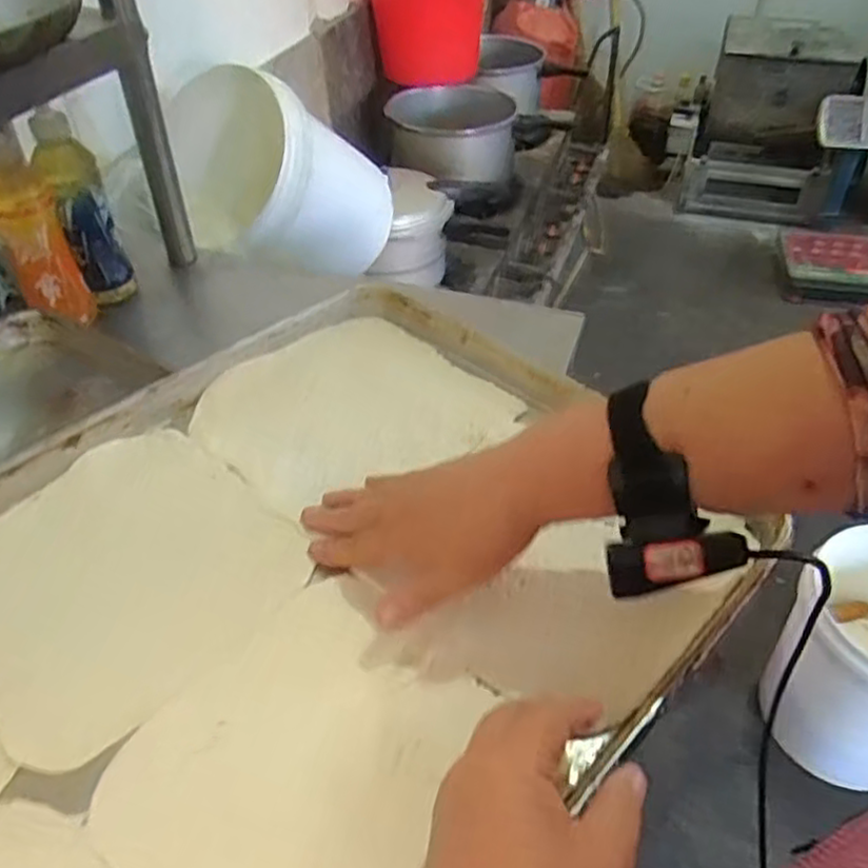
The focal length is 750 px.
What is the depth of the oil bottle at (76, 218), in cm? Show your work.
Endpoints: (39, 108), (128, 299)
Physical size ≈ 24.4 cm
Size in the image = √((128 − 39)² + (299 − 108)²) = 211 px
Depth = focal length × physical size ÷ size in the image = 750 × 24.4 ÷ 211 = 86.7 cm
